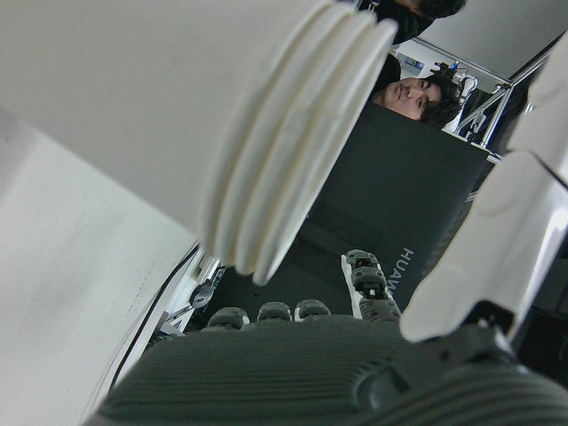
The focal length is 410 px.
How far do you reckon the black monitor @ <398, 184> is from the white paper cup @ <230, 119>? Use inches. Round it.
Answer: 26
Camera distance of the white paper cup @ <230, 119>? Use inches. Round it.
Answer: 3
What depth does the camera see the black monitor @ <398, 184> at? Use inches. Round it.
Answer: 28
